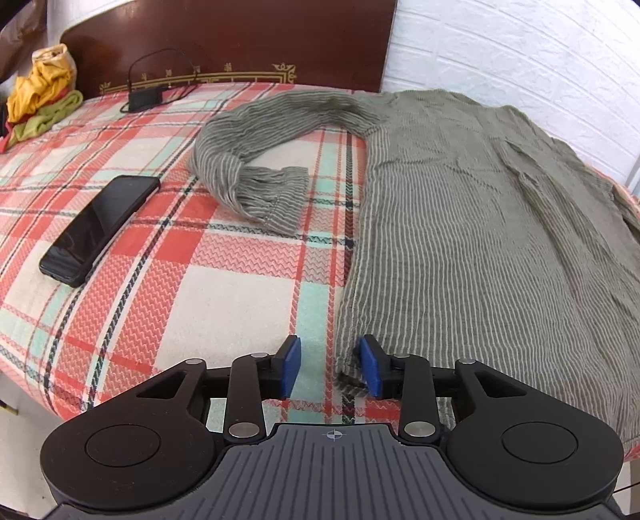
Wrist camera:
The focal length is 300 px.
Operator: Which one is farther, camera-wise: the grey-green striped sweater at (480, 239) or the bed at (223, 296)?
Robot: The grey-green striped sweater.
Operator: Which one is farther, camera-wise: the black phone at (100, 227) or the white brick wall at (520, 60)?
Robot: The white brick wall.
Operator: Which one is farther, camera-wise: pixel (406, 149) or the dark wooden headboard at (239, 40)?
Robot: The dark wooden headboard at (239, 40).
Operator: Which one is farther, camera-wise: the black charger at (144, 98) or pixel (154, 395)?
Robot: The black charger at (144, 98).
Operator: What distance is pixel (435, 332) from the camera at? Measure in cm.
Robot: 18.1 cm.
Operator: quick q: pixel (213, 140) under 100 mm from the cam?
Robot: Nope.
